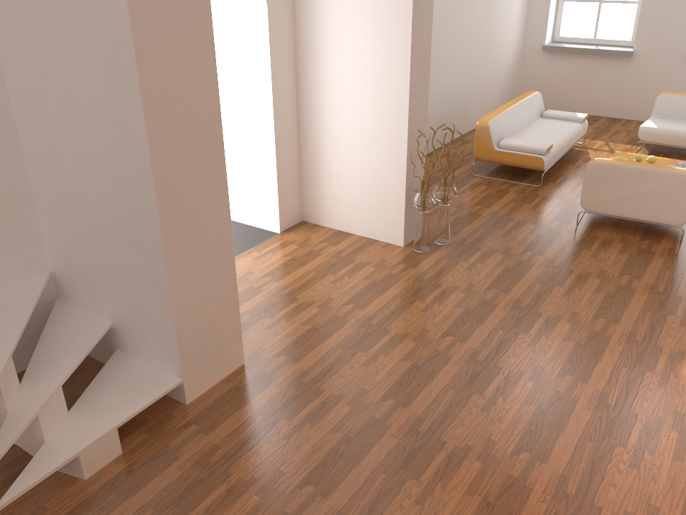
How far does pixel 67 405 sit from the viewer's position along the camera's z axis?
365 centimetres

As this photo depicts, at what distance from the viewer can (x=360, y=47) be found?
5095 millimetres

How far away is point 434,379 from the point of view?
3845 mm

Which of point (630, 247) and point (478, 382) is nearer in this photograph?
point (478, 382)

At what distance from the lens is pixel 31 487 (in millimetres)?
2864

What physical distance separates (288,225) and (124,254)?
2640 millimetres

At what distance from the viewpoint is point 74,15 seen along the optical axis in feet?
9.59

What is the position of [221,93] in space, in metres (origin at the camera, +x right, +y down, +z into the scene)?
(-1.09, -1.47, 5.66)

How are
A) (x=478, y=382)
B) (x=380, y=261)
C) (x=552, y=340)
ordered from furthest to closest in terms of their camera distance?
(x=380, y=261), (x=552, y=340), (x=478, y=382)

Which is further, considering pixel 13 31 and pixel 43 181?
pixel 43 181

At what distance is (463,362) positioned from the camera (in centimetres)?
401

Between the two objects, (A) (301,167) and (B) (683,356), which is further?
(A) (301,167)

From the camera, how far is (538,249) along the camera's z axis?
5.52m

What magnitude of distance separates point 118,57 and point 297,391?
207 centimetres

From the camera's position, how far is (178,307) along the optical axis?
340 cm

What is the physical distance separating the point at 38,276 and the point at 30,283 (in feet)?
0.30

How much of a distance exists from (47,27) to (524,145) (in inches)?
204

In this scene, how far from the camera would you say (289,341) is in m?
4.24

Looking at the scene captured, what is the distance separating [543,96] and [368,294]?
692 cm

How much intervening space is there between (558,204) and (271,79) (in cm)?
321

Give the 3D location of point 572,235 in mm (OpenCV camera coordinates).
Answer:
(2112, -205, 5783)

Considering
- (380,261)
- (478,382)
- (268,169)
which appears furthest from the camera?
(268,169)

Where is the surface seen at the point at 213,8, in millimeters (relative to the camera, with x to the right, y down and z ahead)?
(-1097, -2112, 5342)
